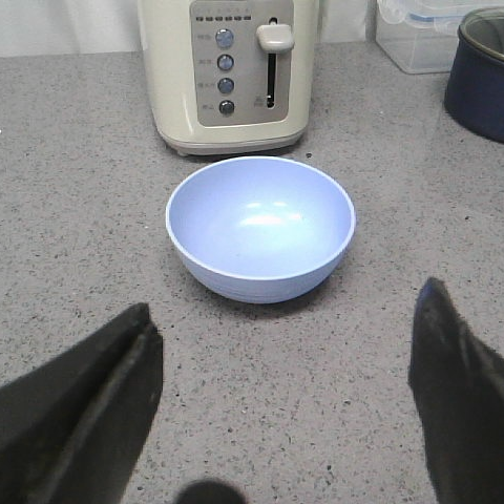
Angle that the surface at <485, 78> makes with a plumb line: 4°
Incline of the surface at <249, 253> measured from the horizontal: 9°
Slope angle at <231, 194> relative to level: 59°
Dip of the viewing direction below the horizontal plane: 45°
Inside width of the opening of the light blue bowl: 5.0 in
